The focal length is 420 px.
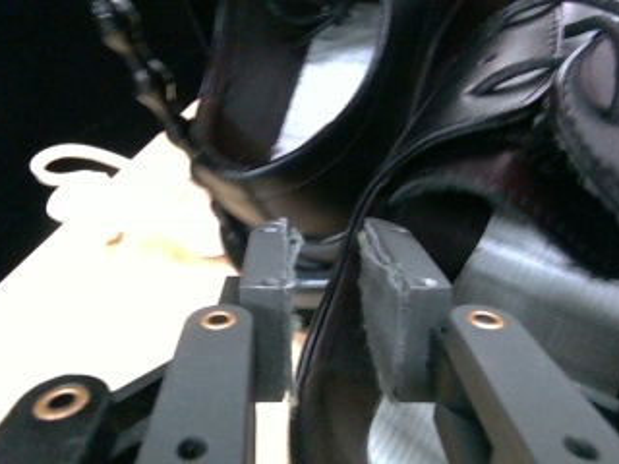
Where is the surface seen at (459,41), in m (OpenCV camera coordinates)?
(0.055, -0.070, 0.157)

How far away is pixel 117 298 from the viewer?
37.5 cm

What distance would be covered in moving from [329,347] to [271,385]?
32 mm

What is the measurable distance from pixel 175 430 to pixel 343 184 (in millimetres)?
118

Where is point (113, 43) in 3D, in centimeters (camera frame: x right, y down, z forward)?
(-7.7, -7.4, 16.0)

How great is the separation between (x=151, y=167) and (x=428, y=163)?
17.54 inches

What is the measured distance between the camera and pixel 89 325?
363mm

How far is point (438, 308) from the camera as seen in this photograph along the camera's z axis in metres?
0.078

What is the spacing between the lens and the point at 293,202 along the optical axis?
0.153 meters

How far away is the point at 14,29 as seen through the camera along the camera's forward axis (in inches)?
29.98

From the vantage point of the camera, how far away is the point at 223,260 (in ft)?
1.229

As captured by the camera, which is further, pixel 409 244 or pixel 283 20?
pixel 283 20

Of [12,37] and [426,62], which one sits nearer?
[426,62]

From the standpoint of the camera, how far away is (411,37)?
14.7 centimetres

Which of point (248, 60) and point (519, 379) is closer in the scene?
point (519, 379)

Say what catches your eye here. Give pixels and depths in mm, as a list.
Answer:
- black sandal (563, 116): 104 mm

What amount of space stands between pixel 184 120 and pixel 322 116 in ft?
0.217

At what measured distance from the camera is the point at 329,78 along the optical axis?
8.27 inches
